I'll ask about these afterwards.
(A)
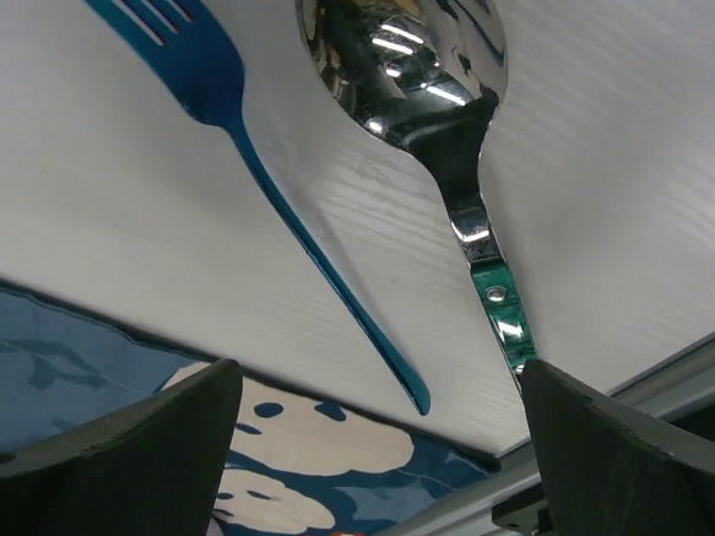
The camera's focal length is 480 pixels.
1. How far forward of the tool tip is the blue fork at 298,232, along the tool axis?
4 centimeters
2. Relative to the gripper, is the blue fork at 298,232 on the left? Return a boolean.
true
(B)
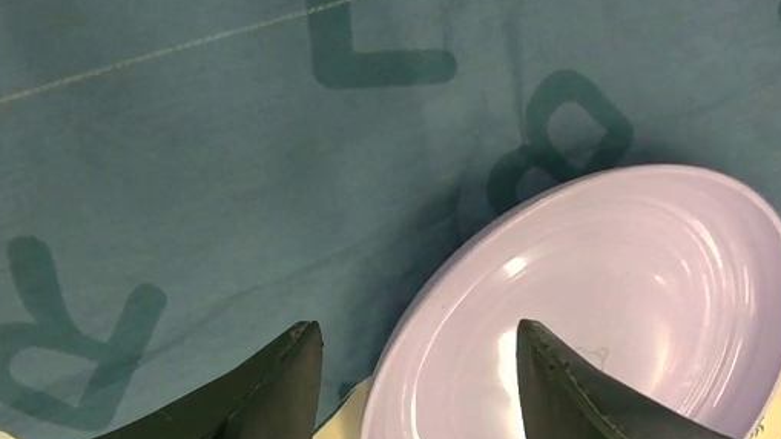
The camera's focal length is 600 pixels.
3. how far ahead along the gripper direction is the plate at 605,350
6 centimeters
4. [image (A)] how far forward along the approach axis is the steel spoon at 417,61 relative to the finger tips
3 centimeters
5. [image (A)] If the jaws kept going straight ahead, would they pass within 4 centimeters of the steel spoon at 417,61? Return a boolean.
false
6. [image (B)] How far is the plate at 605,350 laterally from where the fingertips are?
right by 8 centimeters
